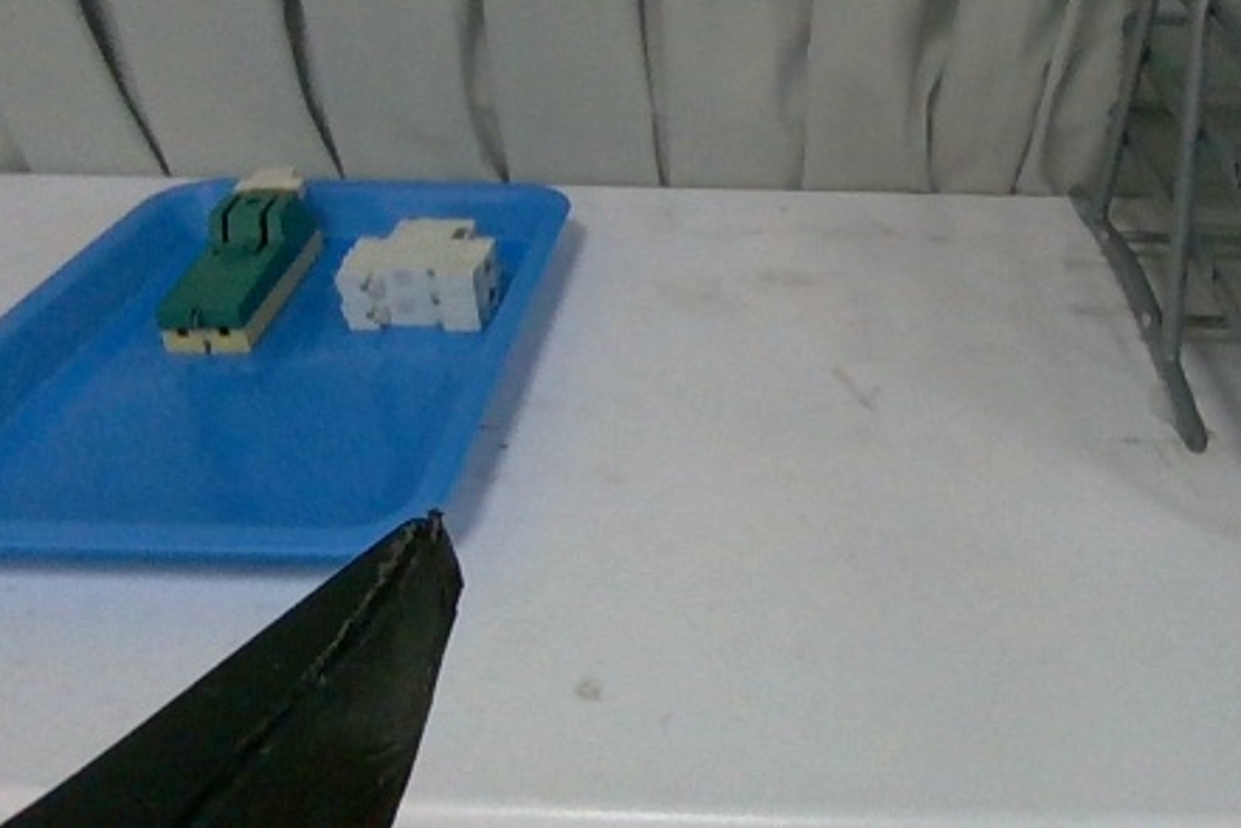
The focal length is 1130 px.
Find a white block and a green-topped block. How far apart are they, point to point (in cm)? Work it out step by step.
White block: at (420, 280), depth: about 58.7 cm
Green-topped block: at (240, 266), depth: about 60.7 cm
Difference in the image plane: about 10.6 cm
Depth difference = 60.7 - 58.7 = 2.0 cm
Distance = sqrt(difference in the image plane^2 + depth difference^2) = sqrt(10.6^2 + 2.0^2) = 10.8 cm
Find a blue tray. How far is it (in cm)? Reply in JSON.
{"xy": [147, 415], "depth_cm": 54.3}
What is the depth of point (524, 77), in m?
0.70
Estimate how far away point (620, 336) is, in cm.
60.9
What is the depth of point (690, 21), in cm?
68.0
